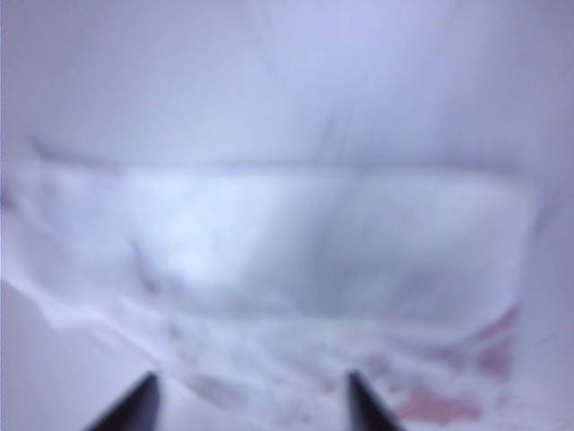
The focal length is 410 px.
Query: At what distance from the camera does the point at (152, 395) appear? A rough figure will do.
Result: Maybe 3 inches.
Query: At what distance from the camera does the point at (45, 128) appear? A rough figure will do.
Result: Maybe 6 inches.
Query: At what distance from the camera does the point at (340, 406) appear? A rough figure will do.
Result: Maybe 6 inches.
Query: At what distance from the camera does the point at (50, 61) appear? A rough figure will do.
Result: Maybe 5 inches.
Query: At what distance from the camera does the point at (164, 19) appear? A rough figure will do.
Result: Maybe 5 inches.
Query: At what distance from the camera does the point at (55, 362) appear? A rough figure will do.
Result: Maybe 7 inches.
